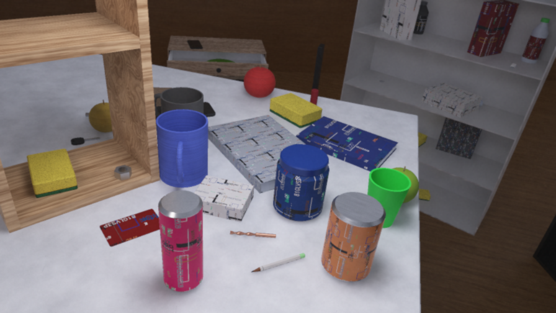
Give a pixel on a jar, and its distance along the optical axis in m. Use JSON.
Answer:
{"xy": [301, 182], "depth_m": 0.657}

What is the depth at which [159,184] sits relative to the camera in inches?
29.87

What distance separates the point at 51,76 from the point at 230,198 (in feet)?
2.404

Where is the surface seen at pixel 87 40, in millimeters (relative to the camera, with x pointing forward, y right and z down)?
(592, -267, -163)

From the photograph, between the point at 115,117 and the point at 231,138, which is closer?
the point at 115,117

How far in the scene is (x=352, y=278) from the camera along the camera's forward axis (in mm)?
593

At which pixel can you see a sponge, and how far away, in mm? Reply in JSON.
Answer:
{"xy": [51, 172], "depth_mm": 685}

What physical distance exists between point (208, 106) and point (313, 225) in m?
0.465

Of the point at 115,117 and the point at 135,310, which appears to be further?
the point at 115,117

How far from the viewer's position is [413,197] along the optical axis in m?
0.750

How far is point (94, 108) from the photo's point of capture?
0.867 metres

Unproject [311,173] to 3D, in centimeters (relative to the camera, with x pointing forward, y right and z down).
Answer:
(65.4, 5.2, 2.6)

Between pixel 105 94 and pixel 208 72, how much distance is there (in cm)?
139.3

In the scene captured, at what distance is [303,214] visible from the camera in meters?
0.691

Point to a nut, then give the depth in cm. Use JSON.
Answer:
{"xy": [123, 172], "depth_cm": 72.8}

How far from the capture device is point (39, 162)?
707mm

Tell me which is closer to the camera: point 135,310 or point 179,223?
point 179,223

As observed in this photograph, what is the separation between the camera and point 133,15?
2.019 feet

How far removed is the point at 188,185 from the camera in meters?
0.756

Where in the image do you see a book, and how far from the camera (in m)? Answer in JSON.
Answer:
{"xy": [348, 143], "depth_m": 0.918}

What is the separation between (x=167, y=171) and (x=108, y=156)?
0.444ft
